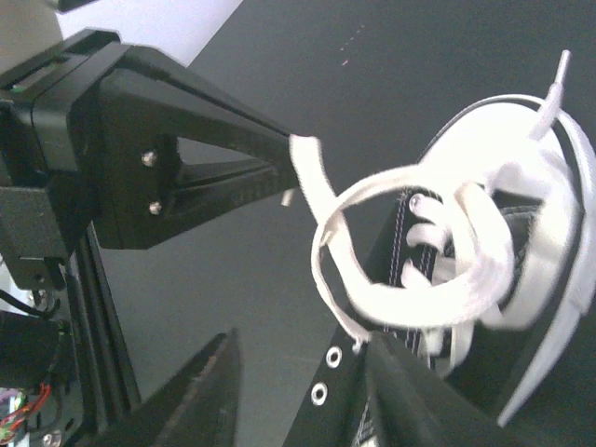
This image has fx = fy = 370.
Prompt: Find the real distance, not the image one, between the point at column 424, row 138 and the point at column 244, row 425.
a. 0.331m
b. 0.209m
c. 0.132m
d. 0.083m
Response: b. 0.209m

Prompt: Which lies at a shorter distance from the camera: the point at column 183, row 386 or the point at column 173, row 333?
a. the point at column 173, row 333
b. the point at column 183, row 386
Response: b. the point at column 183, row 386

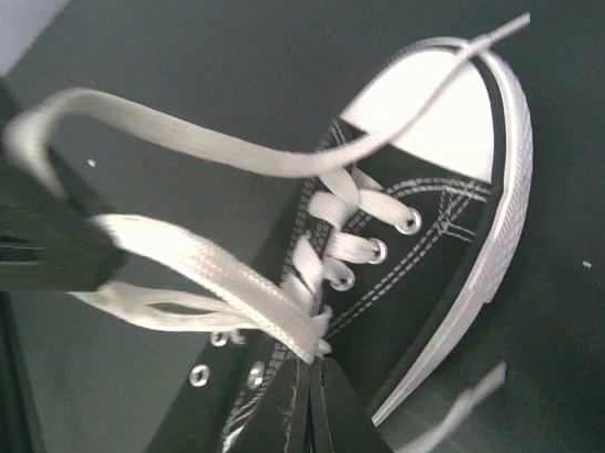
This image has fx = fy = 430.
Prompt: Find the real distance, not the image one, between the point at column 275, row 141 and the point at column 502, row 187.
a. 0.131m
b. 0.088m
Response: a. 0.131m

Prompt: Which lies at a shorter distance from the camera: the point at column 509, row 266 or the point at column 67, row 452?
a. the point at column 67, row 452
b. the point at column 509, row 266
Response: b. the point at column 509, row 266

